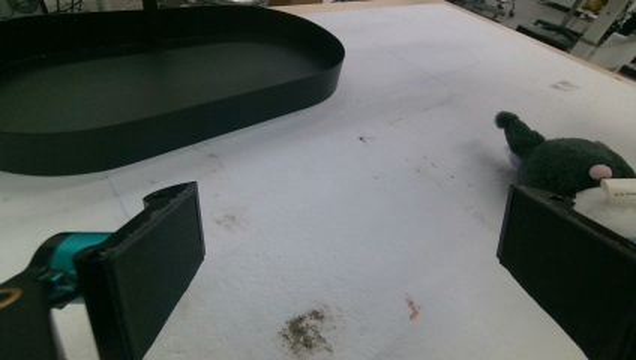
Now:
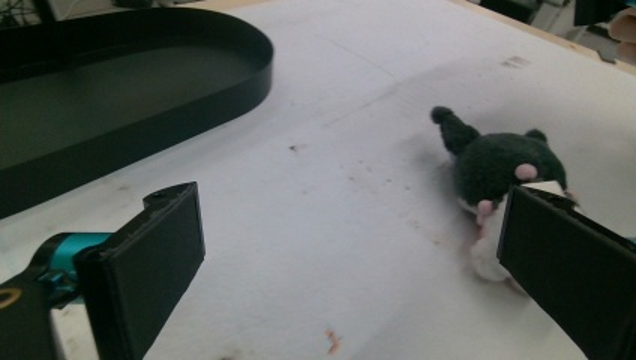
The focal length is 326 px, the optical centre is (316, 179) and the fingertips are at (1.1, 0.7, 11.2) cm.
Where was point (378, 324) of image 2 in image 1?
[454, 299]
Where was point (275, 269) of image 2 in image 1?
[354, 240]
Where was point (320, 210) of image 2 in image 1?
[391, 195]
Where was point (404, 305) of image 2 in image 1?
[476, 285]
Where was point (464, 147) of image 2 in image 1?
[531, 149]
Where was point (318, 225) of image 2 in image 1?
[391, 208]
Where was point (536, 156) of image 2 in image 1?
[609, 159]
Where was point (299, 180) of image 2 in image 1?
[369, 167]
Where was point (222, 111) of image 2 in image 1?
[295, 100]
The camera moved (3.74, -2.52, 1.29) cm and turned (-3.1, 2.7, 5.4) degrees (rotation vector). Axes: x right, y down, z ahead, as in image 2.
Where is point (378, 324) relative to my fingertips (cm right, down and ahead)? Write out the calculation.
In image 1: (454, 299)
Lens distortion: small
With the camera's turn undone = (454, 299) rotated by (3.1, -2.7, -5.4) degrees = (443, 265)
Parallax in x = 443 - 378 = 65 px
Pixels from centre = 443 - 316 = 127 px
Depth = (focal length * move right - pixels from centre * move ahead) / parallax = (326 * 3.74 - 127 * 1.29) / 65 = (1219.24 - 163.83) / 65 = 1055.41 / 65 = 16.2 cm
Right of the camera = (x - centre x) * depth / focal length = (378 - 316) * 16.2 / 326 = 3.1 cm
Down from the camera = (y - centre y) * depth / focal length = (324 - 179) * 16.2 / 326 = 7.2 cm
From the fingertips = (right, down, depth) - fingertips = (3.1, 7.2, 16.2) - (1.1, 0.7, 11.2) = (2.0, 6.5, 5.0) cm
Between the fingers? no
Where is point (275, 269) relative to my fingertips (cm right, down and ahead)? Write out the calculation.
In image 1: (354, 240)
Lens distortion: small
With the camera's turn undone = (354, 240) rotated by (3.1, -2.7, -5.4) degrees = (343, 219)
Parallax in x = 343 - 275 = 68 px
Pixels from centre = 343 - 316 = 27 px
Depth = (focal length * move right - pixels from centre * move ahead) / parallax = (326 * 3.74 - 27 * 1.29) / 68 = (1219.24 - 34.83) / 68 = 1184.41 / 68 = 17.4 cm
Right of the camera = (x - centre x) * depth / focal length = (275 - 316) * 17.4 / 326 = -2.2 cm
Down from the camera = (y - centre y) * depth / focal length = (269 - 179) * 17.4 / 326 = 4.8 cm
From the fingertips = (right, down, depth) - fingertips = (-2.2, 4.8, 17.4) - (1.1, 0.7, 11.2) = (-3.3, 4.1, 6.2) cm
Between the fingers? no
